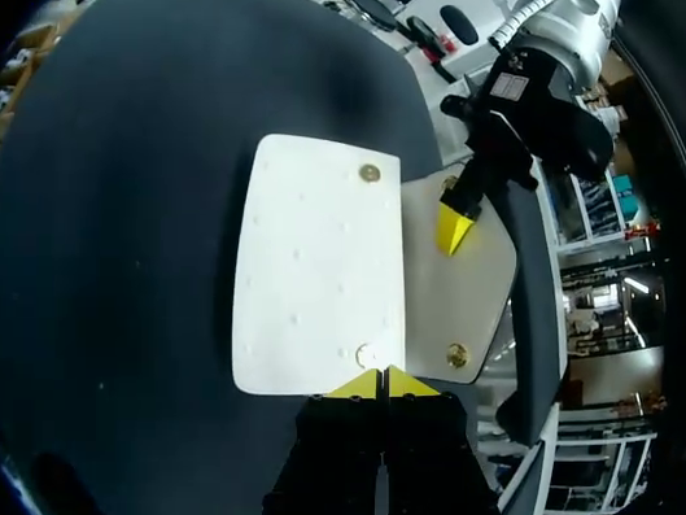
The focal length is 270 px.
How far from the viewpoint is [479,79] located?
2.728 metres

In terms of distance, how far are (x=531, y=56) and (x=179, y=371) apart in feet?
1.216

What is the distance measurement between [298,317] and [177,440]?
0.153 m

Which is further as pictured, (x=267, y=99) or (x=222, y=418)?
(x=267, y=99)

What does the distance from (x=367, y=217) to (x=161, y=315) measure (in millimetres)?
187

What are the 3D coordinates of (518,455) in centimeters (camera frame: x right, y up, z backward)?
(80.7, -97.2, -86.3)

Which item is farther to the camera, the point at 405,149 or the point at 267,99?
the point at 405,149

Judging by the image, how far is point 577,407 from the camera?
5.550 ft

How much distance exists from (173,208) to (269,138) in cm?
10.1

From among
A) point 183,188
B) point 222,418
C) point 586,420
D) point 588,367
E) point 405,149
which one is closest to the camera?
point 222,418

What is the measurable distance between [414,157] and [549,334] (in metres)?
1.101

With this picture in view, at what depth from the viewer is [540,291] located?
93.3 cm

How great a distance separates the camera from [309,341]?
18.5cm

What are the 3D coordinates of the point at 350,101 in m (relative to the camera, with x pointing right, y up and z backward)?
(0.005, 0.240, -0.376)

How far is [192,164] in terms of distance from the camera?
0.710 ft

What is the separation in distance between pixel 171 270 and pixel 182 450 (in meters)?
0.148

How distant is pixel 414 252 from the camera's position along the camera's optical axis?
24.4 centimetres

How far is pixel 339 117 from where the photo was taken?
0.353m

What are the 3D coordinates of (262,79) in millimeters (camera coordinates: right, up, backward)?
(-107, 219, -280)

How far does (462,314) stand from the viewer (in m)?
0.197

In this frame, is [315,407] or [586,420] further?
[586,420]

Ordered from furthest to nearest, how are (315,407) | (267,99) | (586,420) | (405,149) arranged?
1. (586,420)
2. (405,149)
3. (267,99)
4. (315,407)

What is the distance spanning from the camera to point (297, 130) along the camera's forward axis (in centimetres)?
30.2
